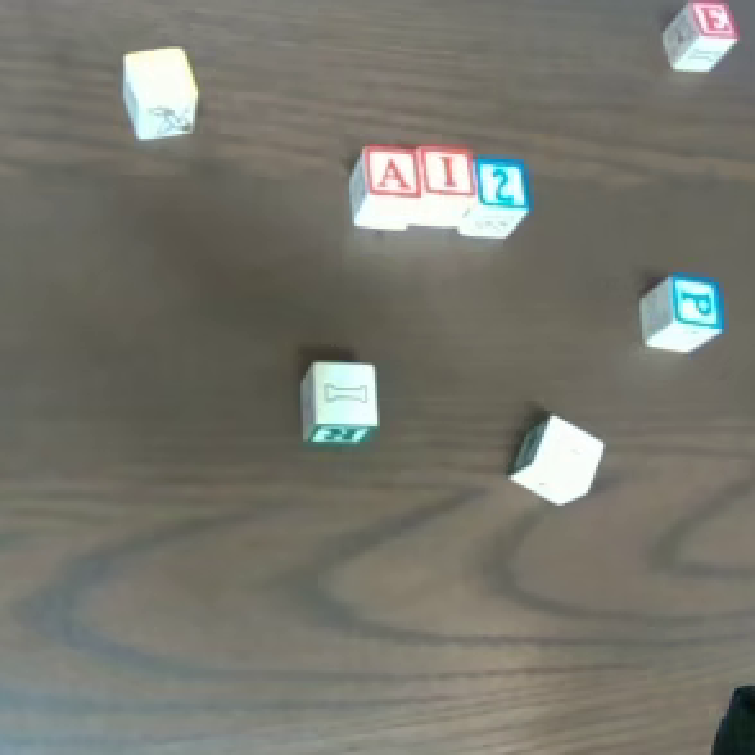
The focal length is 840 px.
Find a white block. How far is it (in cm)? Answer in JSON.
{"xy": [697, 37], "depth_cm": 52.1}
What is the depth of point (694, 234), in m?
0.504
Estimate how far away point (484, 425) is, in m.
0.431
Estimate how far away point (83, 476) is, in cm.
37.5
